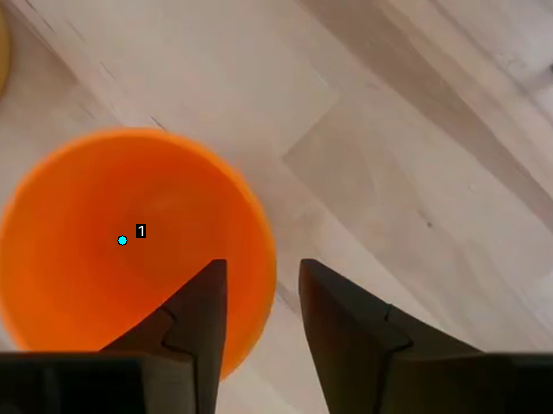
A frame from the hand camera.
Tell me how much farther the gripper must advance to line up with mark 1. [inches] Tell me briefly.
The approach depth from the fingertips to mark 1 is about 2.7 inches.

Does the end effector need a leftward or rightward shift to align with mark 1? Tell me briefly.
To grasp mark 1, the jaws have to slide left.

